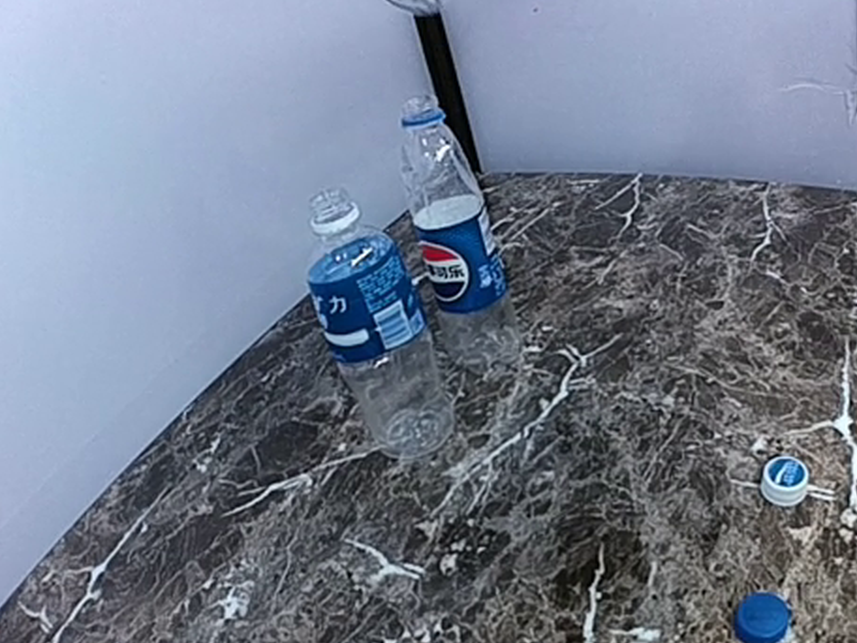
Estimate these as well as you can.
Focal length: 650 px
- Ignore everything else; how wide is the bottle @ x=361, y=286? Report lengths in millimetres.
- approx. 67 millimetres
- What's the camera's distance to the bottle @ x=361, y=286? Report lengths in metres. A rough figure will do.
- approx. 0.40 metres
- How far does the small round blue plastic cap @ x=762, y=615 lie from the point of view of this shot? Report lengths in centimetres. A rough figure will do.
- approx. 32 centimetres
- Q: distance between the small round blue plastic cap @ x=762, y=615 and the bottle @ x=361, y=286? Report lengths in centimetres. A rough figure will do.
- approx. 31 centimetres
